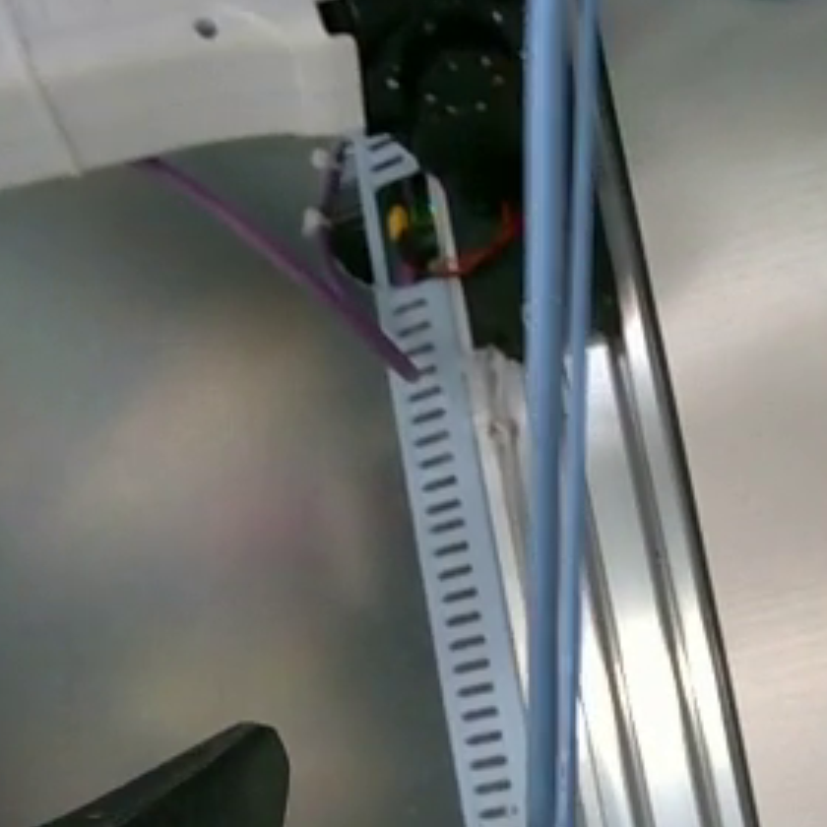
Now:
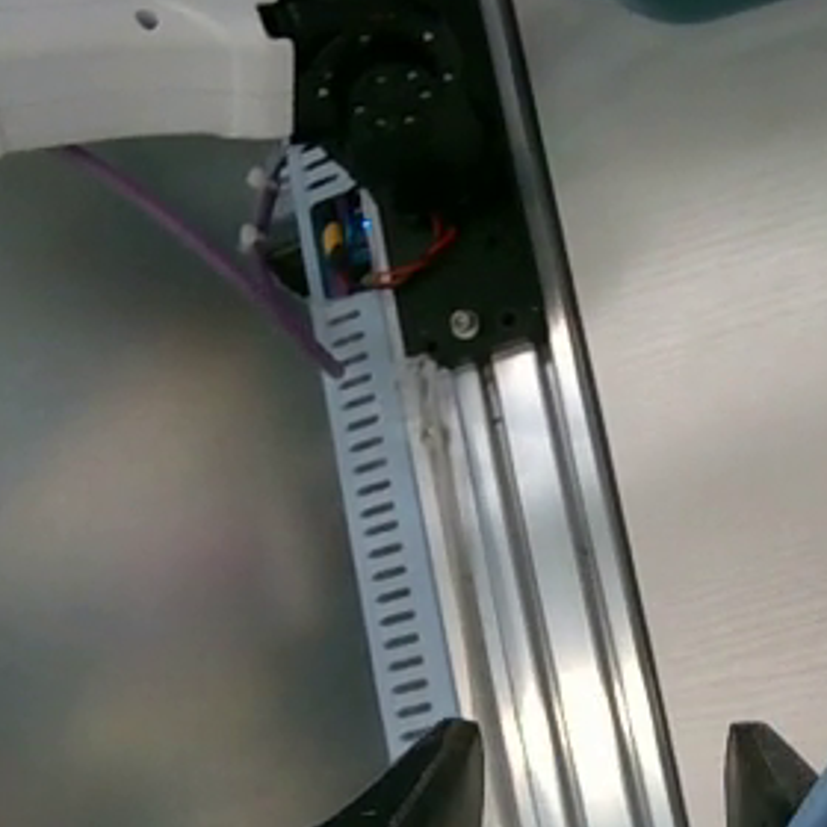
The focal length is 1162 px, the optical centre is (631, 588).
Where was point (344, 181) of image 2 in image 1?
[409, 164]
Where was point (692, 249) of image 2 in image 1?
[772, 237]
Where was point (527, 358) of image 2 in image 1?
[599, 352]
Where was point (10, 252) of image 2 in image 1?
[72, 233]
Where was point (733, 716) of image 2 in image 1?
[808, 724]
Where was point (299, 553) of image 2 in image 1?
[363, 546]
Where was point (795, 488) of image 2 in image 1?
out of view
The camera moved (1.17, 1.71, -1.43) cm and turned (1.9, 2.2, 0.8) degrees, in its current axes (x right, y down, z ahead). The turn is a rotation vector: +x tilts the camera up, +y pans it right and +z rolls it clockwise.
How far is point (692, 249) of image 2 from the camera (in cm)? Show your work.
In image 1: (772, 237)
Lens distortion: small
With the camera's turn undone = (772, 237) rotated by (-1.9, -2.2, -0.8) degrees = (721, 278)
Shift in x = 721 − 692 = 29 px
Pixels from centre = 721 − 631 = 90 px
Depth = (focal length × move right − pixels from centre × move ahead) / shift = (1162 × 1.17 − 90 × (-1.43)) / 29 = (1359.54 − (-128.7)) / 29 = 1488.24 / 29 = 51.3 cm
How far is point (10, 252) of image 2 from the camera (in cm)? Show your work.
In image 1: (72, 233)
Lens distortion: too large to triangulate
Depth ≈ 64.3 cm
